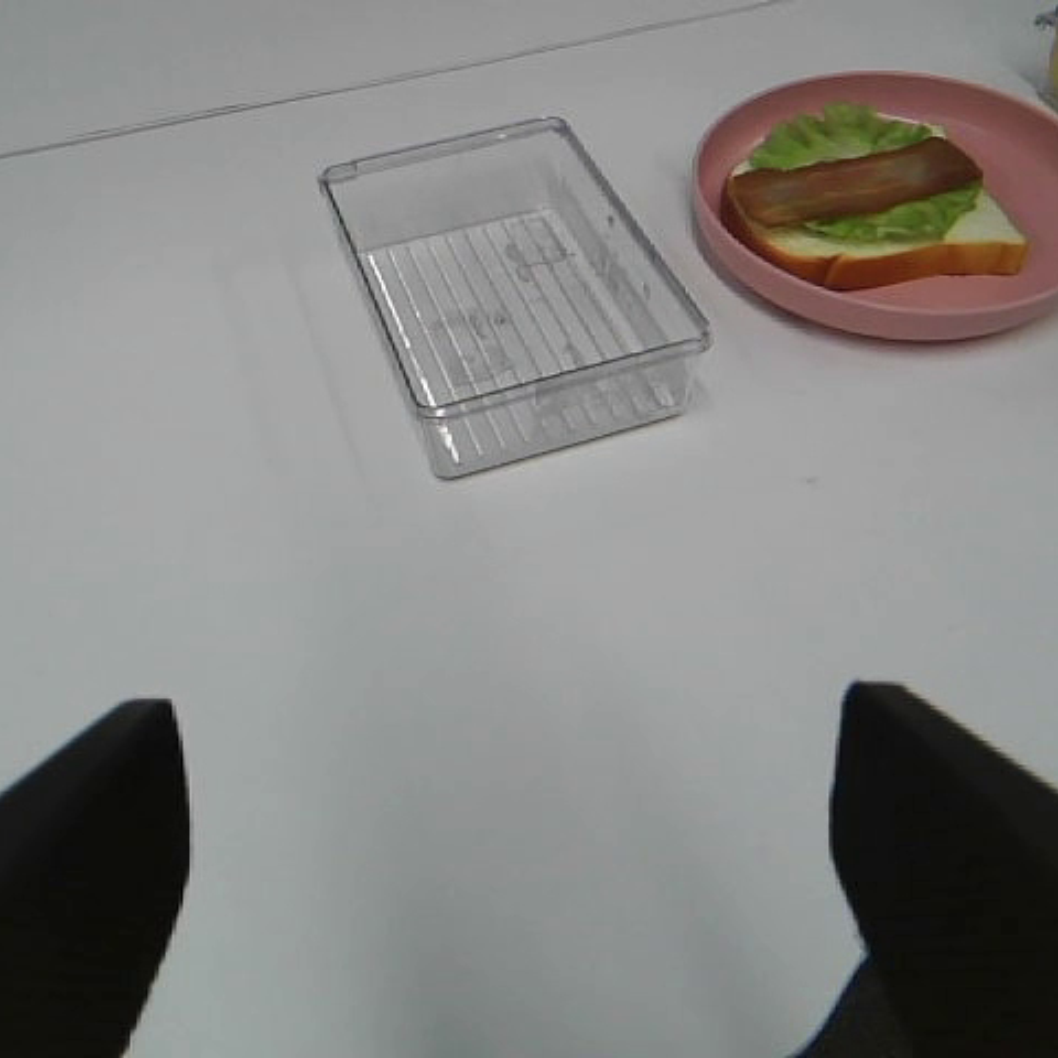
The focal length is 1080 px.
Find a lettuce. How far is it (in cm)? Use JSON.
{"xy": [847, 131], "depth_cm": 59.6}
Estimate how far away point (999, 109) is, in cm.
60.3
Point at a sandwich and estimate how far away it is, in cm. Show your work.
Position in the image: (856, 199)
Opposite edges: (721, 208), (982, 183)
Span in pixels = sqrt((982 - 721)^2 + (208 - 183)^2) = 262 px
True span ≈ 13.1 cm
Depth = focal length * true span / span in pixels = 1080 * 13.1 / 262 = 54.0 cm
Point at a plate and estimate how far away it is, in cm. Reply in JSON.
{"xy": [1048, 177], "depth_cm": 58.2}
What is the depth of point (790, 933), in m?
0.344
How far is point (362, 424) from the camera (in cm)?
50.0
